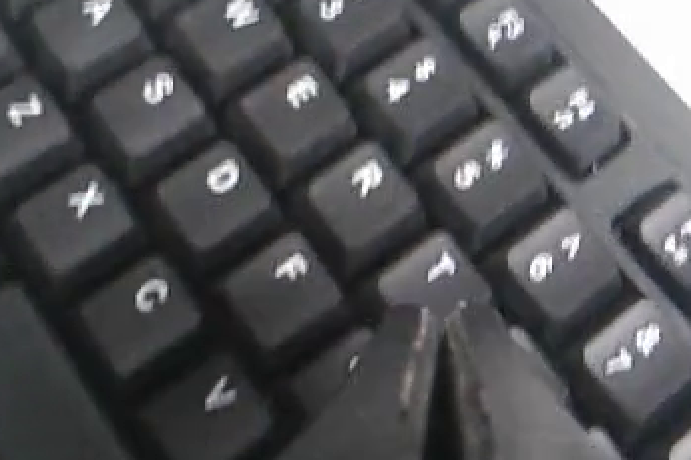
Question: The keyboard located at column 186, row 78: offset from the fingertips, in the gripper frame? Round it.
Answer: It's 0.04 meters to the left, 0.03 meters up and 0.06 meters forward in the gripper's frame.

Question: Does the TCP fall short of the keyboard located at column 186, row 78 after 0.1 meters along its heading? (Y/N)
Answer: N

